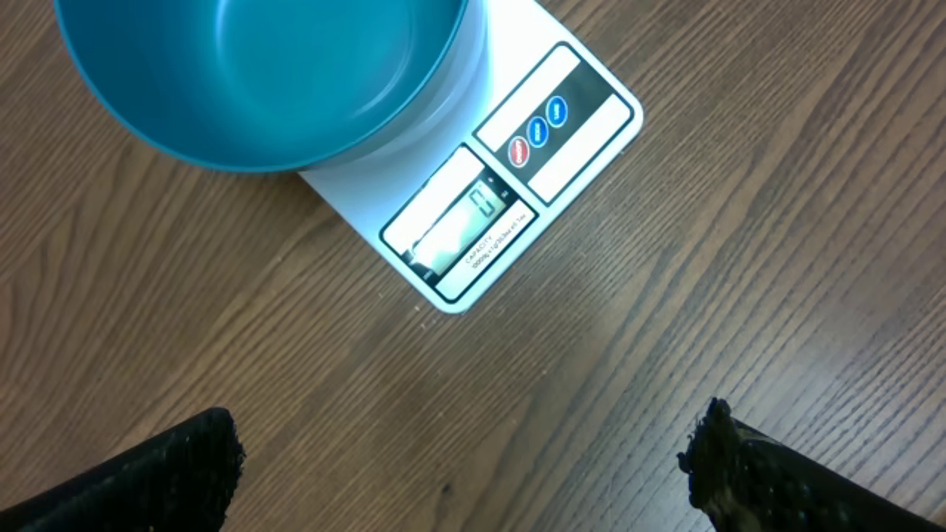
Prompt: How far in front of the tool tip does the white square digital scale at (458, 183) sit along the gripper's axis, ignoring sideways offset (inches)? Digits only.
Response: 6.9

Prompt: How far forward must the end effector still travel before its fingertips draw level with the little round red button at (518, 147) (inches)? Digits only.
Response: 7.2

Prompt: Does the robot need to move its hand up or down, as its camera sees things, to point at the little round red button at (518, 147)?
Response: up

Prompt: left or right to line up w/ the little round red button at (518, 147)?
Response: right

